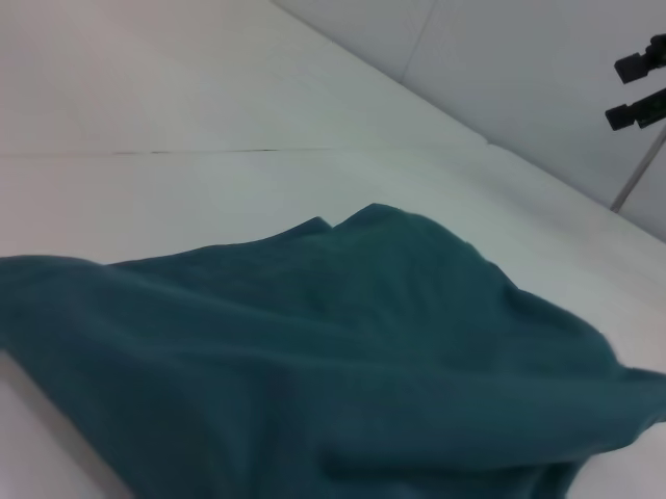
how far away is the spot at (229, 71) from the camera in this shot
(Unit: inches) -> roughly 28.4 in
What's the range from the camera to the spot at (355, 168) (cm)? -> roughly 61.8 cm
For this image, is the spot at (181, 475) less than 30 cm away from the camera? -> yes
